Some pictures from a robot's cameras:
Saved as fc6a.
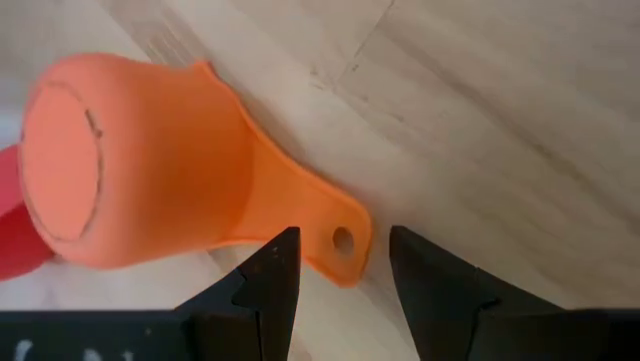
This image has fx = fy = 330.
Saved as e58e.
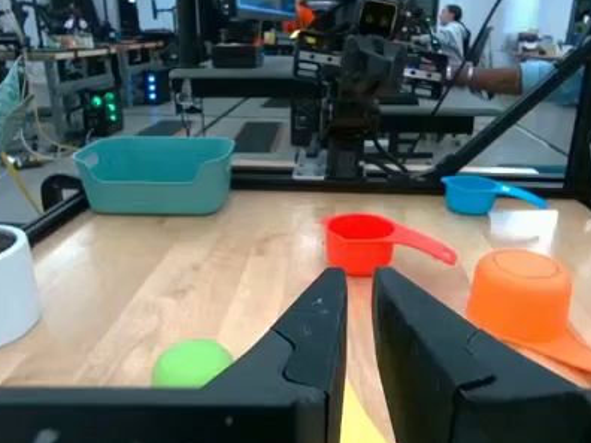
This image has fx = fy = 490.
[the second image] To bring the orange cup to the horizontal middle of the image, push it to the left.
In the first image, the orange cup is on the left.
